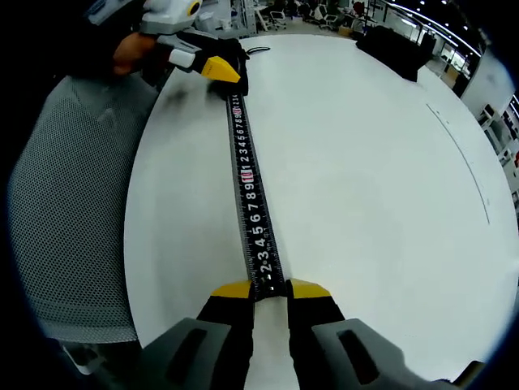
For the tape measure seen at (258,241), the width is 0.024 m.
